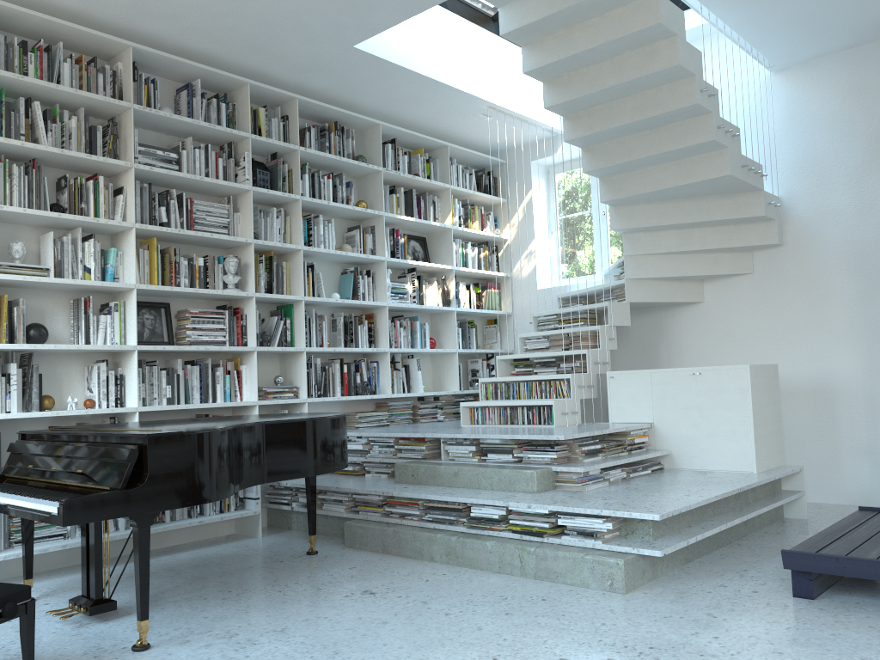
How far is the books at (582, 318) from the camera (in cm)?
615.2
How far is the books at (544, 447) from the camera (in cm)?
454.8
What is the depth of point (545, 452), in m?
4.546
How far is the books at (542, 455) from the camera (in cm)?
453.3
